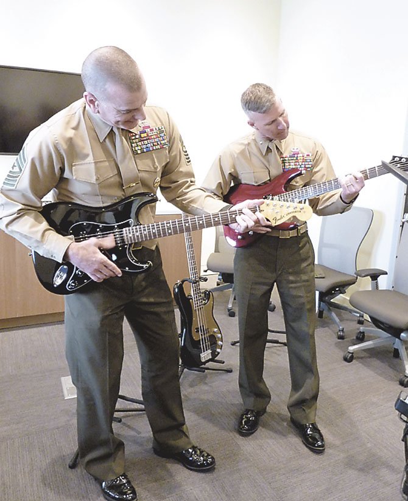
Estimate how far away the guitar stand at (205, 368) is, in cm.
255.3
